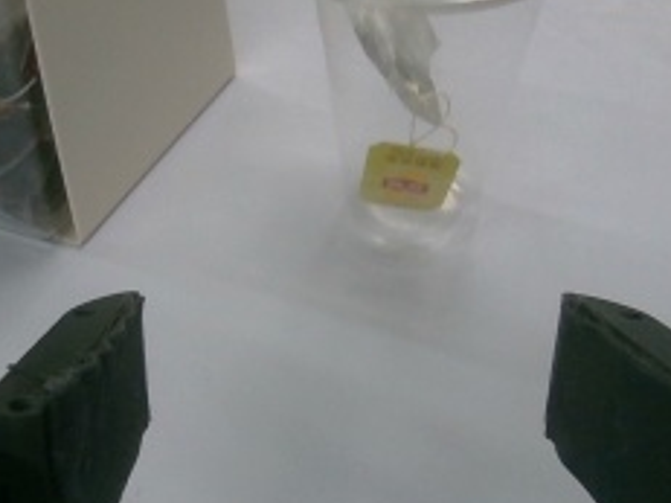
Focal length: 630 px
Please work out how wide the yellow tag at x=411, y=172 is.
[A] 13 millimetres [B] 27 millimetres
[B]
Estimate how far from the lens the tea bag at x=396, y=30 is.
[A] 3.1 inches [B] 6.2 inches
[B]
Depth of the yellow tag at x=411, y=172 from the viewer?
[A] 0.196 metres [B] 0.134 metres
[A]
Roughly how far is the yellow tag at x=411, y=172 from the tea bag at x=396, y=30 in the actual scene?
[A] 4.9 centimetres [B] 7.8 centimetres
[A]
